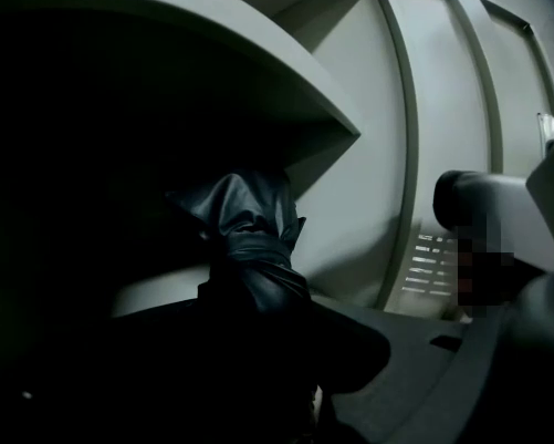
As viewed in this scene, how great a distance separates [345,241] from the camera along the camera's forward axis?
19.0 cm

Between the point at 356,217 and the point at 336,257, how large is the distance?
54 mm

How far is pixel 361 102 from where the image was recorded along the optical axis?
0.151m

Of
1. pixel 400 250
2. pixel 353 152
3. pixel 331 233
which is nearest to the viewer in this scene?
pixel 400 250

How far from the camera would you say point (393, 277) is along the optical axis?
0.151 m

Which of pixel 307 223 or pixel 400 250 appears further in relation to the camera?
pixel 307 223

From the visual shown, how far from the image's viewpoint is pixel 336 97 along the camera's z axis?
0.101 meters

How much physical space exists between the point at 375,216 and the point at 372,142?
7.5 centimetres

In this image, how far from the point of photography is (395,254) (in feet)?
0.491

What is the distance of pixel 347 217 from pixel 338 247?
37mm

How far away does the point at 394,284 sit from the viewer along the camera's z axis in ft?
0.489

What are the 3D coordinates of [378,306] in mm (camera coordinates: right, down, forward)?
(115, 92, 166)

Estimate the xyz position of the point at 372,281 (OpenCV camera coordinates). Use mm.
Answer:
(107, 66, 173)

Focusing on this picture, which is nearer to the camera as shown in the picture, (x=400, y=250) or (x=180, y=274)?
(x=400, y=250)

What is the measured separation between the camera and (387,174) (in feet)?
0.492

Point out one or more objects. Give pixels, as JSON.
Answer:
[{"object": "black folded umbrella", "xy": [250, 255]}]

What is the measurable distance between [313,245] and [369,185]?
0.327 ft

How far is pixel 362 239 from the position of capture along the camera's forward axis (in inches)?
6.95
